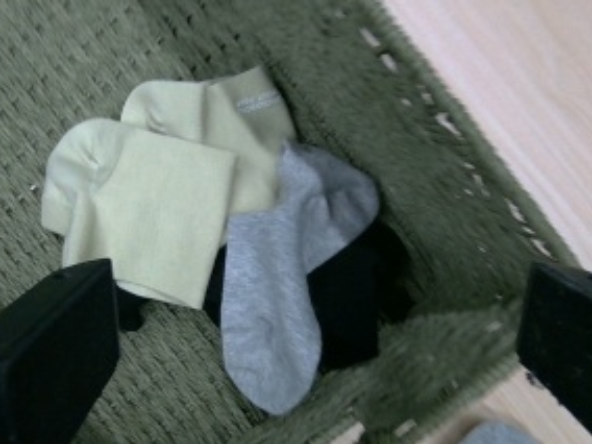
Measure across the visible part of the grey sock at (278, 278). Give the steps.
True size ≈ 12.5 cm
Endpoints: (238, 387), (326, 153)
Apparent size = √((326 - 238)² + (387 - 153)²) = 250 px
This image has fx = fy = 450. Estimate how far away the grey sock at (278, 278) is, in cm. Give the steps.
Distance from the camera = focal length · true size / apparent size = 450 · 12.5 / 250 = 22.5 cm
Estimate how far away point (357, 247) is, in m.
0.23
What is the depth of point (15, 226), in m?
0.26
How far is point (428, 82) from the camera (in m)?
0.15
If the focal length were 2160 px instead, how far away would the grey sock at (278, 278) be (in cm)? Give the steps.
Distance from the camera = focal length · true size / apparent size = 2160 · 12.5 / 250 = 108.0 cm
